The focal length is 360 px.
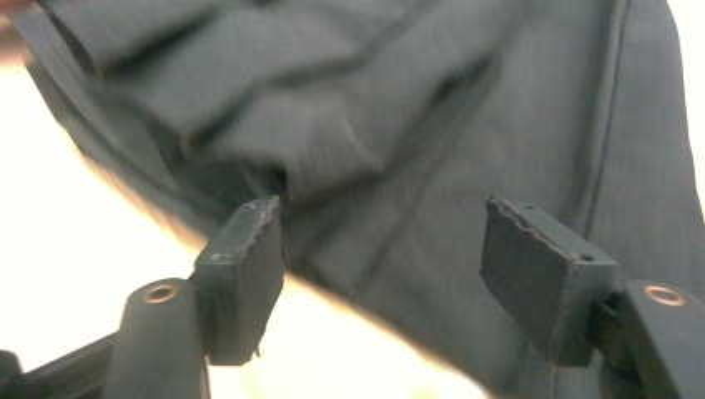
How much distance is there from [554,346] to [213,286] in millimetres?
68

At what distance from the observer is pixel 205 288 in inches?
2.67

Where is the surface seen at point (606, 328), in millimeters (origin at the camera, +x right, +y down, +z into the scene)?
(47, 24, 66)

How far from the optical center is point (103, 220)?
0.601ft

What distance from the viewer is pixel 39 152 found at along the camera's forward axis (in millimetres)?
207

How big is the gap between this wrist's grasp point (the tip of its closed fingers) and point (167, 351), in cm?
7.1

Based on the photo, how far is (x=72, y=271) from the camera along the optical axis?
171 mm

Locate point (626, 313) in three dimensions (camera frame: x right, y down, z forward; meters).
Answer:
(0.047, 0.020, 0.062)

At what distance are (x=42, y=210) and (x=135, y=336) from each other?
185 millimetres

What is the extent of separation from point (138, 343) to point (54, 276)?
0.523 feet

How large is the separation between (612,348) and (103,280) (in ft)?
0.635

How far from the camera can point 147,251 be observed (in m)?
0.174

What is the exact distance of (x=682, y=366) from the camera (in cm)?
4.9

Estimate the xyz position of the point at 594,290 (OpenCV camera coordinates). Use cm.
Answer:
(4.6, 1.7, 6.9)

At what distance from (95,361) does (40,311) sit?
0.146m

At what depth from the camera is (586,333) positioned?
70mm

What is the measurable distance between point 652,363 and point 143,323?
7.7cm

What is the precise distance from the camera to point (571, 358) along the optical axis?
7.1 cm

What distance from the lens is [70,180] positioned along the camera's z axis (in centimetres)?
19.6

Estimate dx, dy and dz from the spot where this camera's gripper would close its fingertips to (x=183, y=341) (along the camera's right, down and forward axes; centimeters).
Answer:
(-3.4, 1.5, -5.8)
